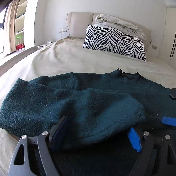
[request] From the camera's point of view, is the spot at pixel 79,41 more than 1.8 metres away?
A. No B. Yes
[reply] A. No
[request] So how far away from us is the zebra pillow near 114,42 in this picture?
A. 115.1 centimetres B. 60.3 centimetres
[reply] B. 60.3 centimetres
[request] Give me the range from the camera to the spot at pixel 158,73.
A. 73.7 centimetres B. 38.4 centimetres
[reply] B. 38.4 centimetres
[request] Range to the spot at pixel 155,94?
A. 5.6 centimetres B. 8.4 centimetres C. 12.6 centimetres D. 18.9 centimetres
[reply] D. 18.9 centimetres
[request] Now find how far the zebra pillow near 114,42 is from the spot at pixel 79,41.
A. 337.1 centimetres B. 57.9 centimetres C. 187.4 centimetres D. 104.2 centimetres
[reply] B. 57.9 centimetres
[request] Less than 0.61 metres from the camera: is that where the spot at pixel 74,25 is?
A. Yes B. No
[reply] B. No
